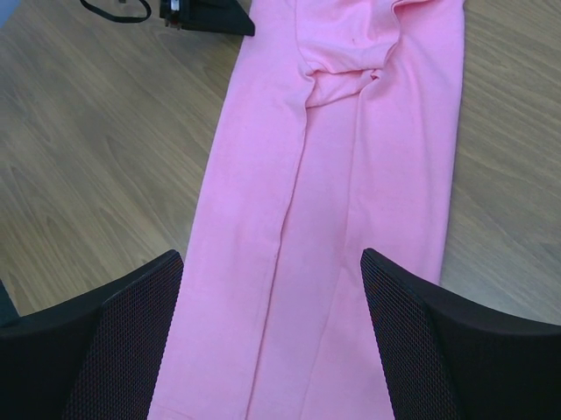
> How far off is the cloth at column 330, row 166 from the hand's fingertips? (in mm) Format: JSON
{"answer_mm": 203}
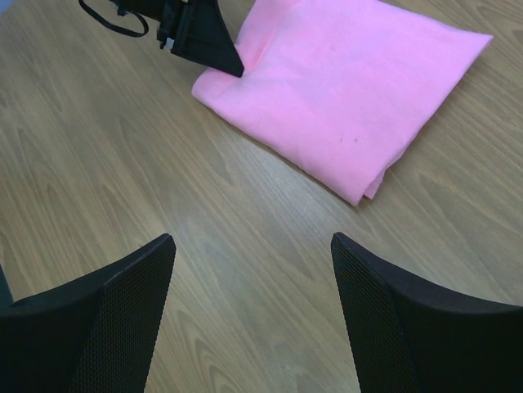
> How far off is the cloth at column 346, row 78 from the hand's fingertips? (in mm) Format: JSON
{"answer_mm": 258}
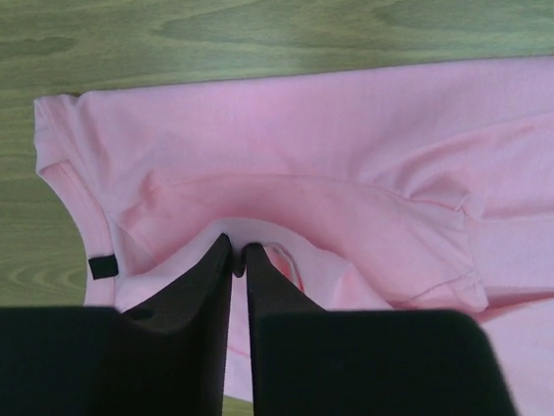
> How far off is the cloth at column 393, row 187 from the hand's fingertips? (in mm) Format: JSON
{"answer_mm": 113}
